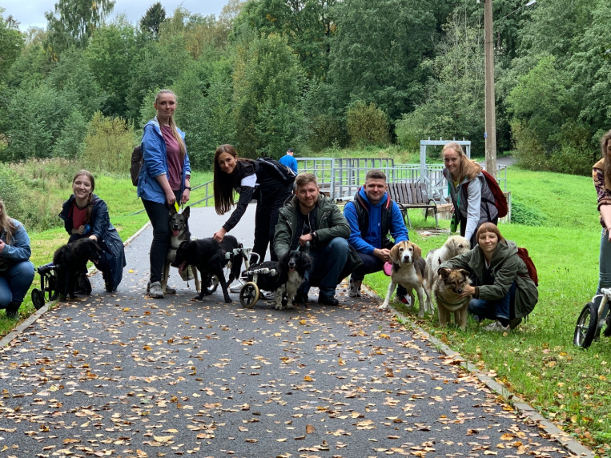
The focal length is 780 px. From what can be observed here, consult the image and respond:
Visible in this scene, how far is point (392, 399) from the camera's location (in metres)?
5.76

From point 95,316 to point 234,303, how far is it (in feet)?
5.55

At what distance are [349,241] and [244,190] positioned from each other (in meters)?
1.43

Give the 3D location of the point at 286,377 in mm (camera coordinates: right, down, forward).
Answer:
(-155, 1192, 6320)

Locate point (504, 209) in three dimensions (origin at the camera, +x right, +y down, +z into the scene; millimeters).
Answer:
(2087, -208, 8306)

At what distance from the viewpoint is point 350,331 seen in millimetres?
8049

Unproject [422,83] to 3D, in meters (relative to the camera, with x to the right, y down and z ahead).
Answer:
(9.55, -11.89, 64.04)

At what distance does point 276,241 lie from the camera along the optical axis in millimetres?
9072

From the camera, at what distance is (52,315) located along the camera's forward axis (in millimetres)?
8568

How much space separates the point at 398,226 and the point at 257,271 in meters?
1.83

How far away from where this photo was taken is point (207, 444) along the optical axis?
476cm

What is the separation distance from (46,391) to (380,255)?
14.8 ft

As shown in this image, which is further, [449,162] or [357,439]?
[449,162]

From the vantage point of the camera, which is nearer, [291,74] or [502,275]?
[502,275]

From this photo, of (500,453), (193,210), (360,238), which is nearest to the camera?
(500,453)

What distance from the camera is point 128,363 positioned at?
21.9ft

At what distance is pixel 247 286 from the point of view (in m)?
9.15

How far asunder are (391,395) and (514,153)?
49827 millimetres

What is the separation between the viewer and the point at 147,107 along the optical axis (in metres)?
57.2

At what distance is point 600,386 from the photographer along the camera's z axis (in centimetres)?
606

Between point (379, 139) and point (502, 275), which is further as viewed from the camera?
point (379, 139)

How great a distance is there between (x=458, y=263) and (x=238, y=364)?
266cm

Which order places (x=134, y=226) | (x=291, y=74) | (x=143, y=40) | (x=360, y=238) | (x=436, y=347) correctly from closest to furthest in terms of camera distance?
(x=436, y=347) < (x=360, y=238) < (x=134, y=226) < (x=291, y=74) < (x=143, y=40)
